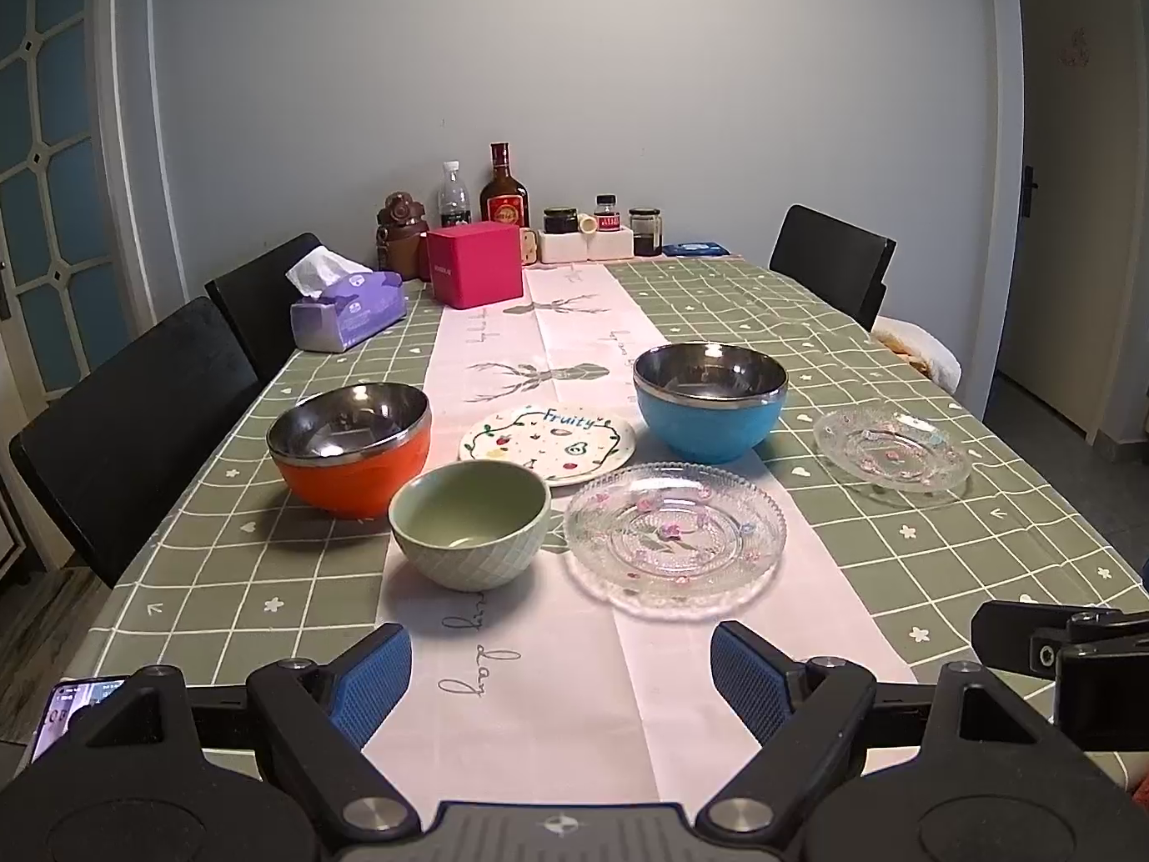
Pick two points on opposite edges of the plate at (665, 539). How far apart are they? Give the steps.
Real size ≈ 14.7 cm
Opposite edges: (567, 540), (785, 540)
Size in the image = 785 - 567 = 218 px
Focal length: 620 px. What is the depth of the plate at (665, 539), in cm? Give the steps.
Depth = focal length × real size / size in the image = 620 × 14.7 / 218 = 41.8 cm
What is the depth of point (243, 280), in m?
0.81
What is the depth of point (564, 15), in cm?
99.7
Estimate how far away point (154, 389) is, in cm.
55.5
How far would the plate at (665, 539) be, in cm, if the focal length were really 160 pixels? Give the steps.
Depth = focal length × real size / size in the image = 160 × 14.7 / 218 = 10.8 cm
